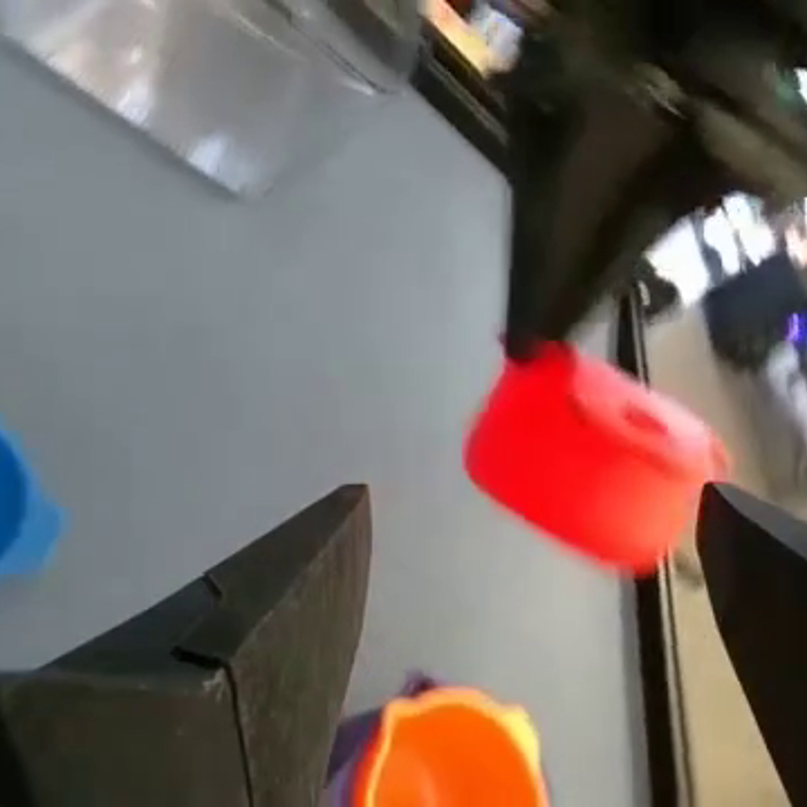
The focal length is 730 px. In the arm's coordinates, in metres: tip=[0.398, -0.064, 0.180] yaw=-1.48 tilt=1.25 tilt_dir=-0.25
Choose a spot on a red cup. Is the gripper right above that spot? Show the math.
Red cup: pixel (590, 458)
Spot straight below the gripper: (60, 777)
Error right in the image ≈ 0.043 m
Error up in the image ≈ 0.050 m
Image right, in the arm's axes = (cos(yaw), sin(yaw)) = (cos(-1.48), sin(-1.48)) = (0.091, -0.996)
Image up, in the arm's axes = (-sin(yaw), cos(yaw)) = (0.996, 0.091)
Move = error right * image right + error up * image up = 0.043 * (0.091, -0.996) + 0.050 * (0.996, 0.091) = (0.054, -0.038) m
New position = tip + move = (0.398, -0.064) + (0.054, -0.038) = (0.452, -0.102) m
Distance to move = sqrt(0.054^2 + (-0.038)^2) = 0.066 m
Lined up (within 0.02 m)? 0.066 >= 0.02, so no
